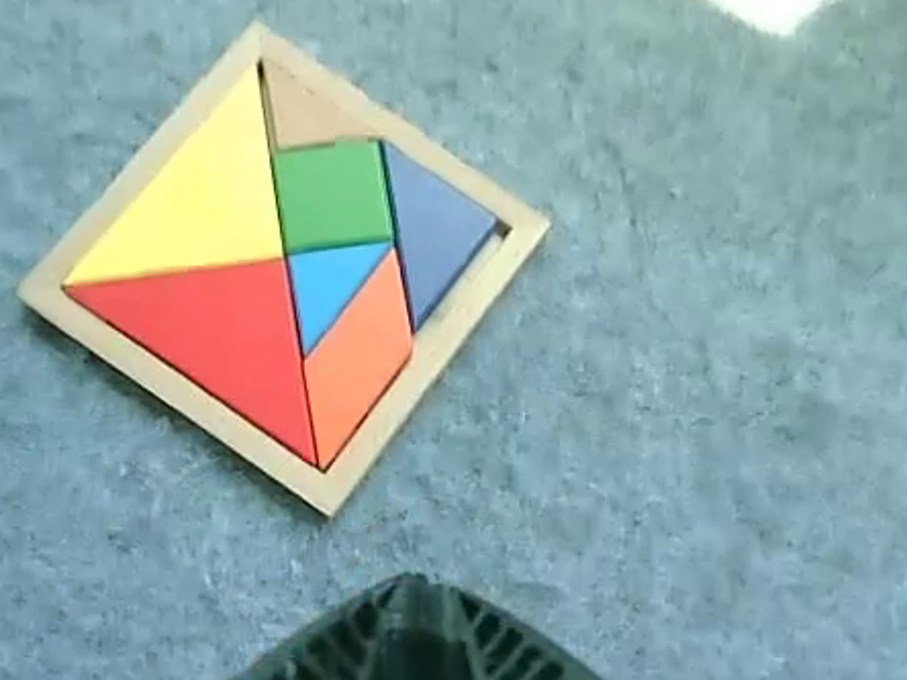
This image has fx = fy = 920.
Prompt: teleop here, will the tray fit between the pads at 2 inches open? Answer yes or no.
Response: no

